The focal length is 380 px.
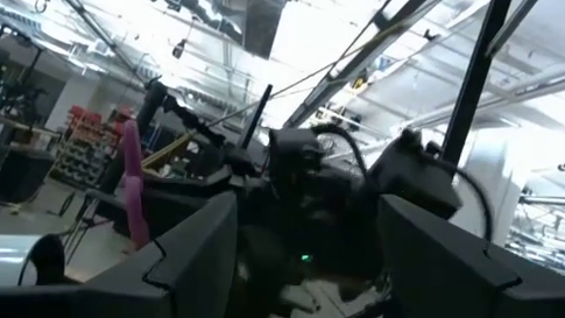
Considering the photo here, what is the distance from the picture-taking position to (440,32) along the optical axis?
10.259 ft

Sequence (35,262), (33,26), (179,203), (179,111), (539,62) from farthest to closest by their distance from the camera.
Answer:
1. (33,26)
2. (539,62)
3. (179,111)
4. (35,262)
5. (179,203)

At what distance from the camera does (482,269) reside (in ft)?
0.212

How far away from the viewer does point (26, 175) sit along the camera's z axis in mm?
3531

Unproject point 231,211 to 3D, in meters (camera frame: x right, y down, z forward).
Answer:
(-0.013, 0.013, 0.094)

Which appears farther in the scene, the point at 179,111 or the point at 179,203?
the point at 179,111

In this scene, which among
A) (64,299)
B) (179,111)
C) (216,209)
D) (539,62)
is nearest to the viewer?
(64,299)

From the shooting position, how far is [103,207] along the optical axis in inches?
45.02

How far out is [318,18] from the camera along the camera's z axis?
3.430m

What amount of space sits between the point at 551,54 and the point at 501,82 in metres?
0.555

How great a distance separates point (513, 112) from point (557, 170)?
89.5cm

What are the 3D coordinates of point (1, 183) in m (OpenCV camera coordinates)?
(-2.630, 0.229, 3.456)

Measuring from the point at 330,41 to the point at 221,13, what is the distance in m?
1.179

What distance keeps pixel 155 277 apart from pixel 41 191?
4.469m

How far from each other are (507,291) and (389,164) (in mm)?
220

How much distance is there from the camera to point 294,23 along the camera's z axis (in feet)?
11.972

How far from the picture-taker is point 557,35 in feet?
8.649

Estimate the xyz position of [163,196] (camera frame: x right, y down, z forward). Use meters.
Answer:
(-0.085, 0.027, 0.270)

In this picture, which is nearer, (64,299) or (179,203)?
(64,299)

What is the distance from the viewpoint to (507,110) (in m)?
3.664

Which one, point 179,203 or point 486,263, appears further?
point 179,203

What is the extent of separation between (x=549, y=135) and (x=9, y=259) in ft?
14.367

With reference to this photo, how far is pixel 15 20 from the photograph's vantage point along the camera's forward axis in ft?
14.419
